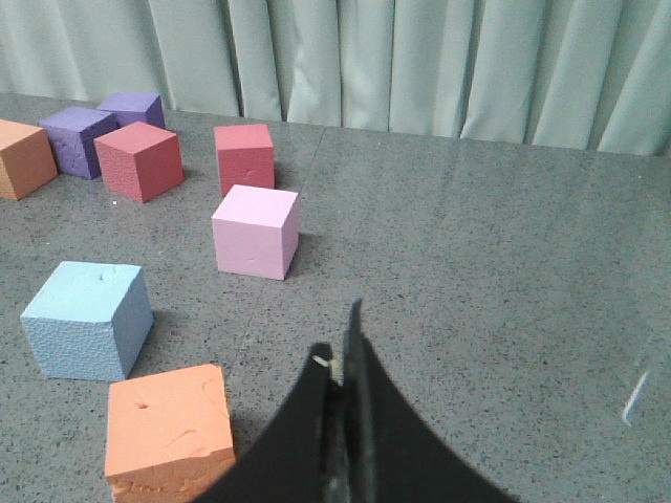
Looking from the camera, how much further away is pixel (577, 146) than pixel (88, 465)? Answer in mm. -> 411 mm
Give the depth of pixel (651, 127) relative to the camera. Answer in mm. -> 705 mm
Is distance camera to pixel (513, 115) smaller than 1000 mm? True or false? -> true
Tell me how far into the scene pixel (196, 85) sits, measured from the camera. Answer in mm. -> 755 mm
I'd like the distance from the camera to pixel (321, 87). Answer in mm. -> 731 mm
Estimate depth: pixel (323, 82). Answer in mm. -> 726 mm
